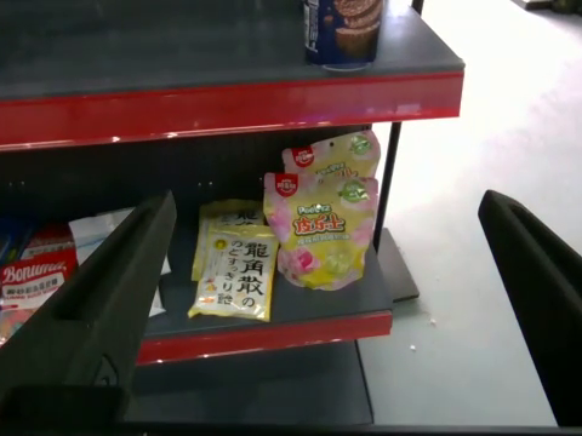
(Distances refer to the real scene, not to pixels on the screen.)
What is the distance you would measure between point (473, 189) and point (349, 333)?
131.1cm

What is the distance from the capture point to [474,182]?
5.825 feet

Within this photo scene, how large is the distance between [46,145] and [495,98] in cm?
243.9

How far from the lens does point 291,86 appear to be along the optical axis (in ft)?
1.110

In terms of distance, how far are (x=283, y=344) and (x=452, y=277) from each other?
949mm

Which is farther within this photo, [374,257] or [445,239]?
[445,239]

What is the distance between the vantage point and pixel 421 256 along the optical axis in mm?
1485

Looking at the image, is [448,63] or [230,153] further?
[230,153]

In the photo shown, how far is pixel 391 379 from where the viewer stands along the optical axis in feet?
3.811

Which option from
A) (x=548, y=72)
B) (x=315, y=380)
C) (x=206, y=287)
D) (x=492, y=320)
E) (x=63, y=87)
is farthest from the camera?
(x=548, y=72)

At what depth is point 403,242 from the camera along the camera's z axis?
5.034 feet

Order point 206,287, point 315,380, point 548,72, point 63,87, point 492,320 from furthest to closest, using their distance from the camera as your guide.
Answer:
point 548,72
point 492,320
point 315,380
point 206,287
point 63,87

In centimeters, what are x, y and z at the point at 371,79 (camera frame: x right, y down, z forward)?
(7.0, -12.0, 34.5)

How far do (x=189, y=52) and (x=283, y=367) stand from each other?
2.810 ft

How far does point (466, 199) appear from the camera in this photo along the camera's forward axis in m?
1.701

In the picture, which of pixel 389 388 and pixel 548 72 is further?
pixel 548 72

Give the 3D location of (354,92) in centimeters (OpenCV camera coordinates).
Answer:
(5.5, -10.9, 34.7)

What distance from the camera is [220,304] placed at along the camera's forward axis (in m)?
0.660

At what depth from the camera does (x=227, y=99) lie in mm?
337

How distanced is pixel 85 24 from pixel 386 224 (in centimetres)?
131.9

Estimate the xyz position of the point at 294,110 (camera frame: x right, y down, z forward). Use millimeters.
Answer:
(3, -93, 347)

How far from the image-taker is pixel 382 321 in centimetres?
68.1

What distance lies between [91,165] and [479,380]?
1.170m
